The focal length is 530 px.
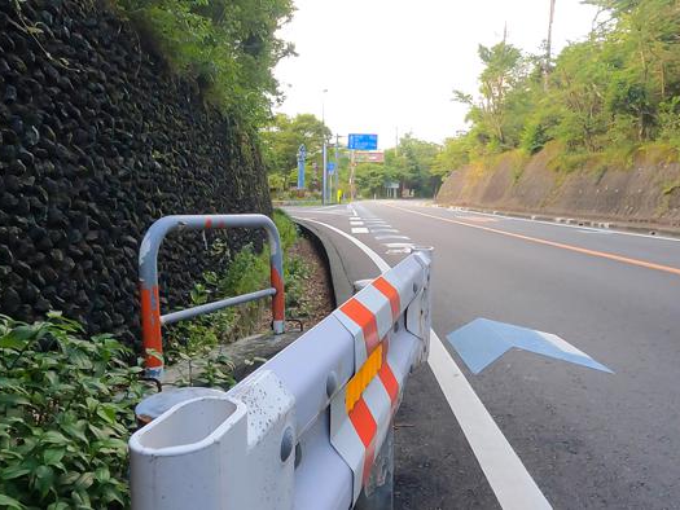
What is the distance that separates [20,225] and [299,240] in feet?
38.1

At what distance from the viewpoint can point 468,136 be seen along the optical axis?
1811 inches

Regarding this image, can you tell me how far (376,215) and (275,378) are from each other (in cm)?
2568

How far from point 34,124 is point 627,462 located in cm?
344

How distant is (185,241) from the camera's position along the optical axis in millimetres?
4886

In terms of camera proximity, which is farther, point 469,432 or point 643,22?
point 643,22

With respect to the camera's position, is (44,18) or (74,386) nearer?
(74,386)

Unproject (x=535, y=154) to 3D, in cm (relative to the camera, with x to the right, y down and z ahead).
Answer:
(1135, -583, 3090)

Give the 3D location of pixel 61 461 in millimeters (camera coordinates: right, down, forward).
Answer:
(-729, 541, 1382)

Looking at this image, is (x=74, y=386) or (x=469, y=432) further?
(x=469, y=432)

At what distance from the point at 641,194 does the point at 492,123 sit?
918 inches

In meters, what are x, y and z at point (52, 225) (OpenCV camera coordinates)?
(-1.64, -0.17, 3.00)

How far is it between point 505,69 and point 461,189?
11.3 m

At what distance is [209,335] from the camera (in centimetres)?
426

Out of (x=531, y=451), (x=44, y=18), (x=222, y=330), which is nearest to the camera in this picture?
(x=531, y=451)

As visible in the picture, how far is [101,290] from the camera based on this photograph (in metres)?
3.40

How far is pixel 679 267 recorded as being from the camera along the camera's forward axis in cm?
771

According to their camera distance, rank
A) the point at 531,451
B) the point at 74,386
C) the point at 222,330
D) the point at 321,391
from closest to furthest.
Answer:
the point at 321,391 → the point at 74,386 → the point at 531,451 → the point at 222,330

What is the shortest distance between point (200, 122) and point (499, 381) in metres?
4.25

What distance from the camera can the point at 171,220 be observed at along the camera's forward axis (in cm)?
256

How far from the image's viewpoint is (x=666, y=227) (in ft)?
46.6

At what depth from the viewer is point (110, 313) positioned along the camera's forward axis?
3495mm

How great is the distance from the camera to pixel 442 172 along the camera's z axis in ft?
206
